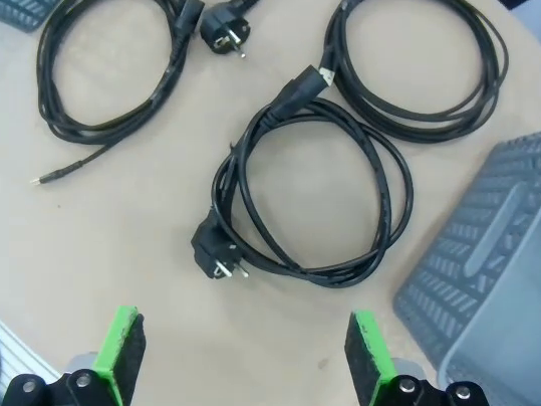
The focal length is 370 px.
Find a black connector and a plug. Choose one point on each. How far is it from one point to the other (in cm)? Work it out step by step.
Black connector: at (225, 28), depth ≈ 25.8 cm
Plug: at (218, 254), depth ≈ 27.0 cm
Offset across the image ≈ 17.6 cm
Depth offset = 27.0 - 25.8 = 1.2 cm
Total distance = sqrt(offset across the image^2 + depth offset^2) = sqrt(17.6^2 + 1.2^2) = 17.6 cm
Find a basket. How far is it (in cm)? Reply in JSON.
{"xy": [499, 303], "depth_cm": 31.6}
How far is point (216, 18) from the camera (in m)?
0.255
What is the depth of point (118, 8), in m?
0.279
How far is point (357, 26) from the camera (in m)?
0.289
